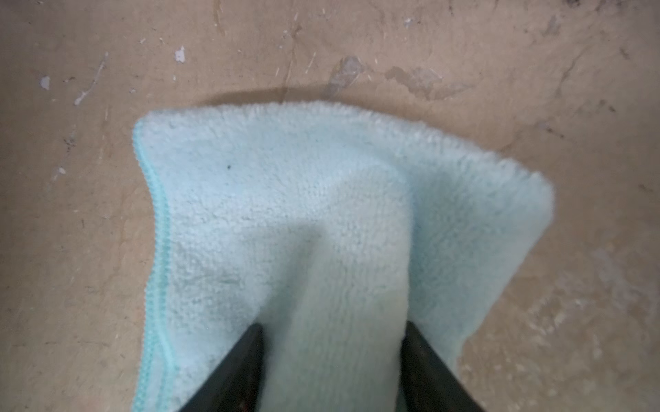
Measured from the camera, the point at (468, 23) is 0.120 m away.
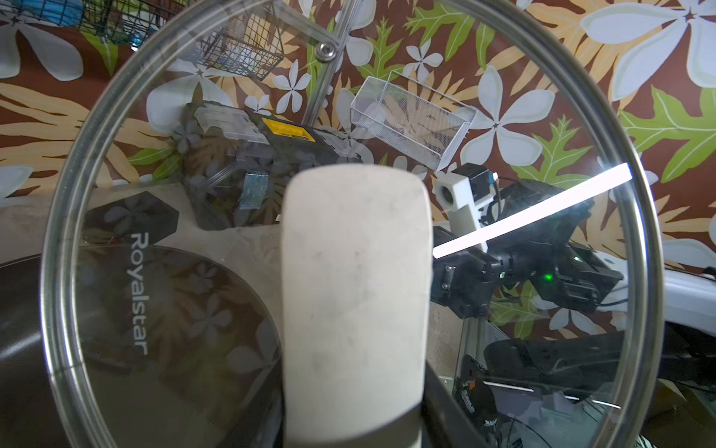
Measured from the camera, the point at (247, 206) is 0.491 m away.
